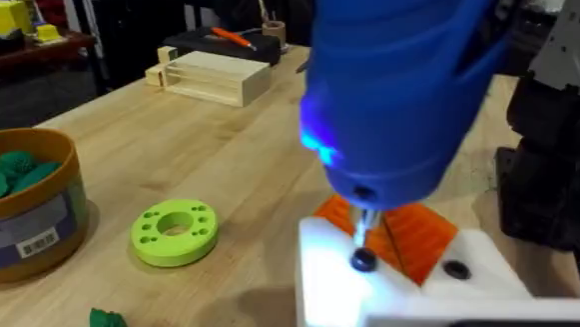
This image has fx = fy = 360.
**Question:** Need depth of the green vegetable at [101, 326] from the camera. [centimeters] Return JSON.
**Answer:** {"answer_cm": 27.4}

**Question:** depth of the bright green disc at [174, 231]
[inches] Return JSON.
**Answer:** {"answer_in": 15.5}

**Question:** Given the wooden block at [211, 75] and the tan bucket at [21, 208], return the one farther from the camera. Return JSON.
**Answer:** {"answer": "wooden block"}

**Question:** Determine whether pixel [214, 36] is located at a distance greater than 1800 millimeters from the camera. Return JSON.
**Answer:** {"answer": false}

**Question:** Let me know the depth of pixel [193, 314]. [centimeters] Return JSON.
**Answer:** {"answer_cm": 31.5}

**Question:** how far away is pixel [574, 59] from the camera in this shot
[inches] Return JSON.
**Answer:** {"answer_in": 13.1}

